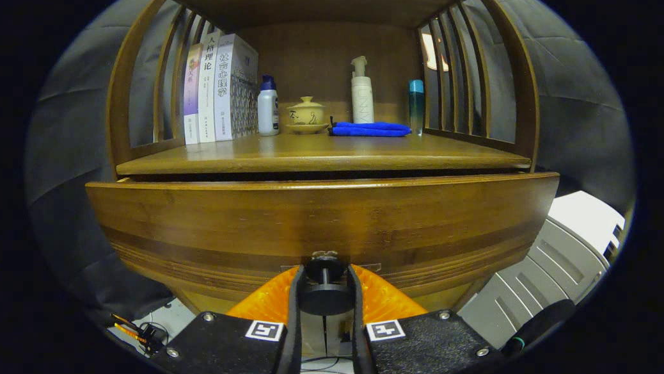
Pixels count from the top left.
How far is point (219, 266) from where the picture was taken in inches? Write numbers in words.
Five inches.

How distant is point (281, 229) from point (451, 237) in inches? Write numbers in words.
Five inches.

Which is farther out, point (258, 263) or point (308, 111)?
Point (308, 111).

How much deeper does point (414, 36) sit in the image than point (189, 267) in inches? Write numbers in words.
Ten inches.

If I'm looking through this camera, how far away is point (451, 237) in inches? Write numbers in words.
Five inches.

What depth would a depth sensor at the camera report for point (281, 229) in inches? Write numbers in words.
Five inches.

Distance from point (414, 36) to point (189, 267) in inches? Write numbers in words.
Twenty-seven inches.

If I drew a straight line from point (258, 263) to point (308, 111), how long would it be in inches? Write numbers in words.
Twelve inches.

